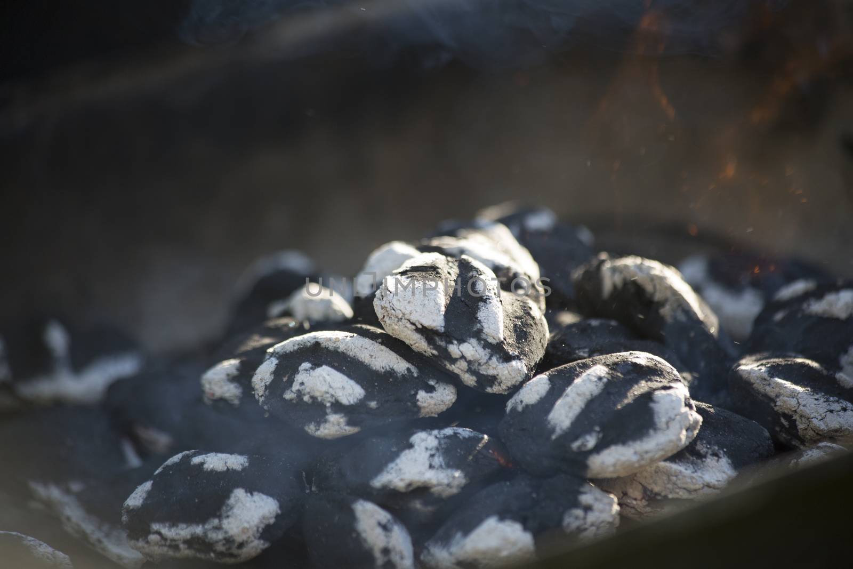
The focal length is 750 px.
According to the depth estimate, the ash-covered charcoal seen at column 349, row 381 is 212 mm from the camera.
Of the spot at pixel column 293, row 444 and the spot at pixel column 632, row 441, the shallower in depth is the spot at pixel column 632, row 441.
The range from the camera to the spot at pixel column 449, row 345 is 210 mm.
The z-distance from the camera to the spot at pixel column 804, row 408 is 218 mm.
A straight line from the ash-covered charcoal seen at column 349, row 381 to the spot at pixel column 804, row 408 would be 132 mm long.
